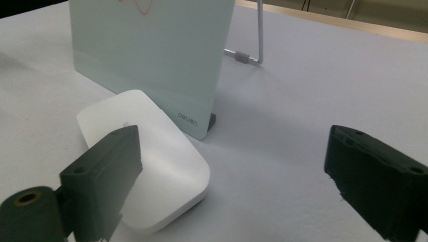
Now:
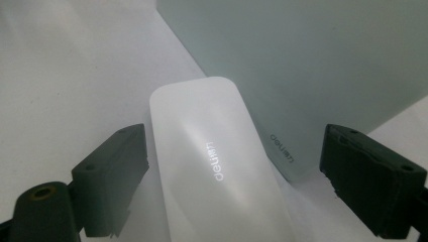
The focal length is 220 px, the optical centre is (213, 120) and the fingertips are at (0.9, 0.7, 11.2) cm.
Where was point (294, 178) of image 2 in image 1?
[203, 136]
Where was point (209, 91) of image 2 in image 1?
[123, 100]
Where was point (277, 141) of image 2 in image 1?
[182, 116]
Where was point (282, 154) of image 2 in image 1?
[188, 123]
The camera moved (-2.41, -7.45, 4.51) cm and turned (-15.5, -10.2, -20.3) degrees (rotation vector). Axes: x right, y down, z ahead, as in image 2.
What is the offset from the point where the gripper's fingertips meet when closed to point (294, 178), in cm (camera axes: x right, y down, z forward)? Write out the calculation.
In image 1: (203, 136)
Lens distortion: small
With the camera's turn undone = (203, 136) rotated by (15.5, 10.2, 20.3) degrees = (248, 79)
Shift in y = 79 − 178 = -99 px
Pixels from centre = 79 − 120 = -41 px
Depth = (focal length × move down − pixels from centre × move ahead) ÷ shift = (220 × (-7.45) − (-41) × 4.51) ÷ (-99) = (-1639 − (-184.91)) ÷ (-99) = -1454.09 ÷ (-99) = 14.7 cm
Right of the camera = (x − centre x) × depth ÷ focal length = (294 − 213) × 14.7 ÷ 220 = 5.4 cm
Down from the camera = (y − centre y) × depth ÷ focal length = (178 − 120) × 14.7 ÷ 220 = 3.9 cm
Offset = (right, down, depth) − fingertips = (5.4, 3.9, 14.7) − (0.9, 0.7, 11.2) = (4.5, 3.2, 3.5) cm
Would closing now pinch that exact spot? no
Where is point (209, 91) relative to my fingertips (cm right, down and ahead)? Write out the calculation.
In image 1: (123, 100)
Lens distortion: small
With the camera's turn undone = (123, 100) rotated by (15.5, 10.2, 20.3) degrees = (184, 16)
Shift in y = 16 − 91 = -75 px
Pixels from centre = 16 − 120 = -104 px
Depth = (focal length × move down − pixels from centre × move ahead) ÷ shift = (220 × (-7.45) − (-104) × 4.51) ÷ (-75) = (-1639 − (-469.04)) ÷ (-75) = -1169.96 ÷ (-75) = 15.6 cm
Right of the camera = (x − centre x) × depth ÷ focal length = (209 − 213) × 15.6 ÷ 220 = -0.3 cm
Down from the camera = (y − centre y) × depth ÷ focal length = (91 − 120) × 15.6 ÷ 220 = -2.1 cm
Offset = (right, down, depth) − fingertips = (-0.3, -2.1, 15.6) − (0.9, 0.7, 11.2) = (-1.2, -2.8, 4.4) cm
Would closing now pinch that exact spot? no
